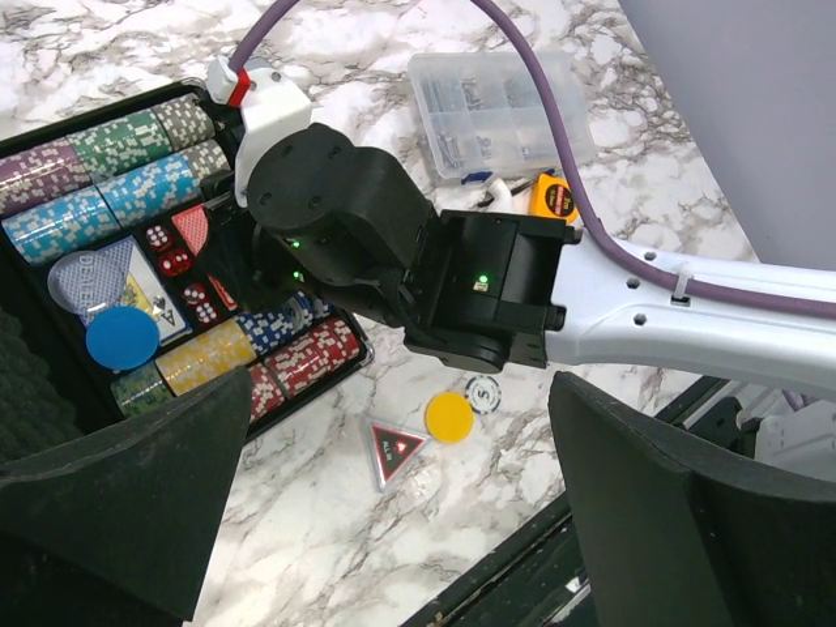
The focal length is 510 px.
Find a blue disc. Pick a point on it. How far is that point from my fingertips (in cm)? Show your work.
Where the fingertips would meet: pixel (399, 384), depth ≈ 14.9 cm
Blue disc: pixel (123, 336), depth ≈ 39.2 cm
Forward = object depth − fingertip depth = 39.2 − 14.9 = 24.3 cm
Right of the fingertips ≈ -22.4 cm
Down from the fingertips ≈ -0.6 cm
Distance = √(forward² + right² + down²) = √(24.3² + (-22.4)² + (-0.6)²) = 33.1 cm
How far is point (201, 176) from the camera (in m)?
0.425
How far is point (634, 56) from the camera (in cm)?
70.5
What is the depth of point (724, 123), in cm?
69.7
